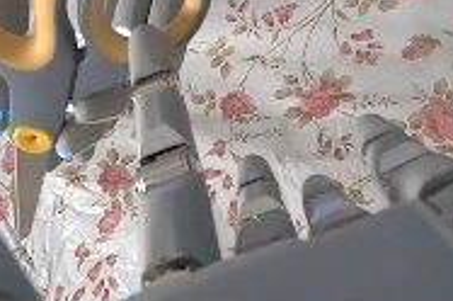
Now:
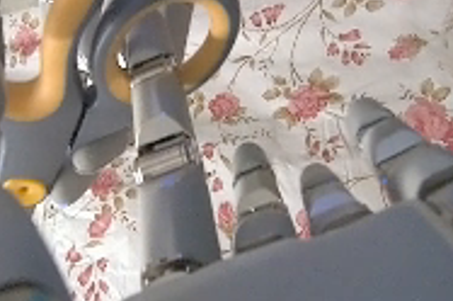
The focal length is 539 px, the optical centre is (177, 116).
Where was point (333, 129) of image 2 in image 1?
[345, 128]
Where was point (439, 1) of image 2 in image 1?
out of view
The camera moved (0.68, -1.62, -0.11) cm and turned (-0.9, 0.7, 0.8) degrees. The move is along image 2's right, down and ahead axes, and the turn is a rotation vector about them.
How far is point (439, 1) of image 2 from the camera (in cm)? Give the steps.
Match in image 1: out of view, so can't triangulate
Depth by eye ≈ 76.6 cm
